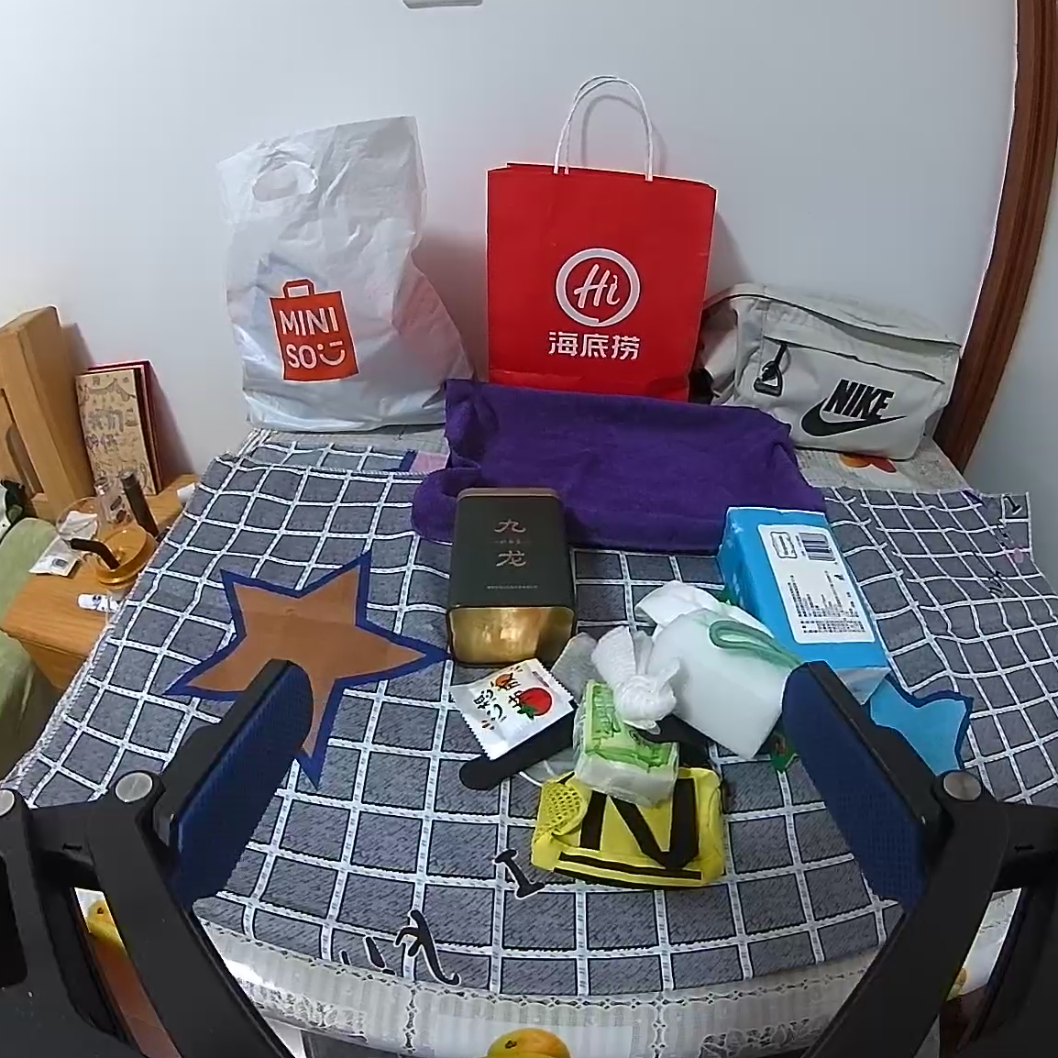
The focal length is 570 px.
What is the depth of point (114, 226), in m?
0.559
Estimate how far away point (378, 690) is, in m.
0.343
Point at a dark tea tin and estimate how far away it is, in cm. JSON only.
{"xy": [512, 568], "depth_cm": 35.5}
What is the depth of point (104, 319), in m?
0.643
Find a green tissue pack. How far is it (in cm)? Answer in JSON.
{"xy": [619, 754], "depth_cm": 27.2}
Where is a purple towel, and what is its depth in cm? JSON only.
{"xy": [613, 465], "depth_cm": 55.6}
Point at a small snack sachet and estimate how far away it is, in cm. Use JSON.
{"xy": [512, 708], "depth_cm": 32.7}
